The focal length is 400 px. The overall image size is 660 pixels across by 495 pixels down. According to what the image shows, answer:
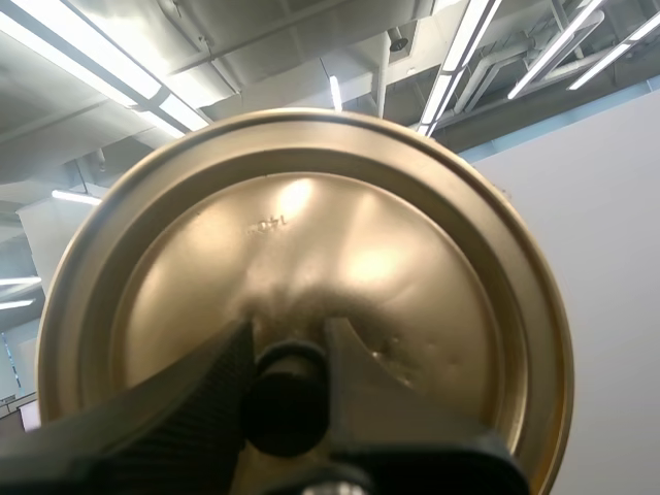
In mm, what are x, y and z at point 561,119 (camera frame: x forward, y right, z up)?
(5445, 3070, 1748)

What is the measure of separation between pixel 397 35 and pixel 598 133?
2631 mm

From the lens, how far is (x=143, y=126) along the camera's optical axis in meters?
2.765

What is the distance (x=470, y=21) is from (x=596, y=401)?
8.749 feet

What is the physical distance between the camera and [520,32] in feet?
14.550

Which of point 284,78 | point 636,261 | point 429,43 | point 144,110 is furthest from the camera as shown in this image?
point 429,43

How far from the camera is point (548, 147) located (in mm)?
516

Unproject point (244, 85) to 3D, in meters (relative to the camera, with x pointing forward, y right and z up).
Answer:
(2.728, -0.631, 1.104)

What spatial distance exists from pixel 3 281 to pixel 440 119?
5.876m

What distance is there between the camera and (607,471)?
0.508 meters

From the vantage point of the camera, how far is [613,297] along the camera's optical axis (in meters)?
0.509

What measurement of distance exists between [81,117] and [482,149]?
4.827 m

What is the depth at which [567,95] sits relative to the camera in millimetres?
5421

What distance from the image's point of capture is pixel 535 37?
176.16 inches

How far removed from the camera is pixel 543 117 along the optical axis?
17.947 feet

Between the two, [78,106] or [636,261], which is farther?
[78,106]

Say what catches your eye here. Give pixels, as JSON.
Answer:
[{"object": "gold lid", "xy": [309, 258]}]

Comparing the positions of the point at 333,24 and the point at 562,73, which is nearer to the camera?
the point at 333,24
